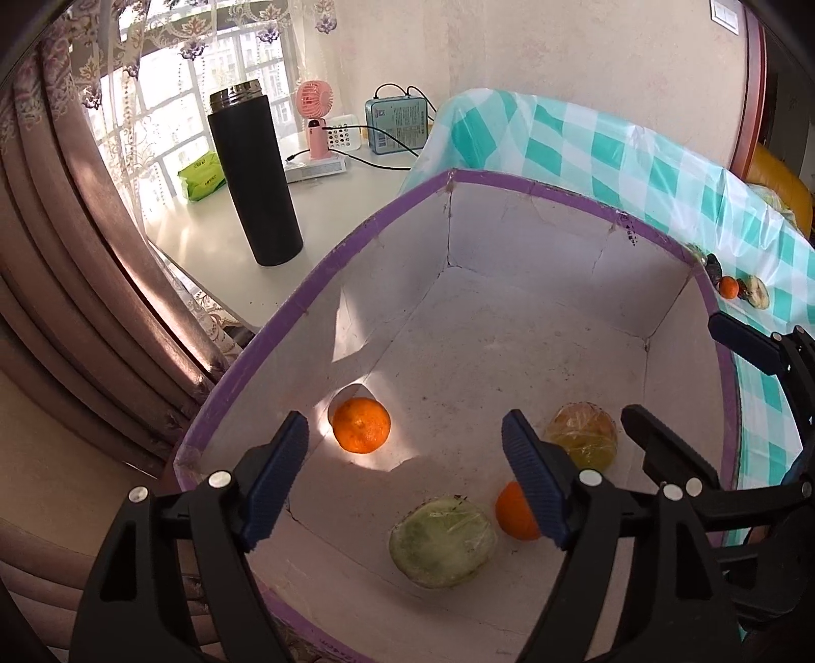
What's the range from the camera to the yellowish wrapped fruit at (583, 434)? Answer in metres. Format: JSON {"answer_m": 0.187}
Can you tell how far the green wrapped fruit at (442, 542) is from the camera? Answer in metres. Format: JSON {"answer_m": 0.156}
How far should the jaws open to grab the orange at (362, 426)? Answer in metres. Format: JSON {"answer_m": 0.042}
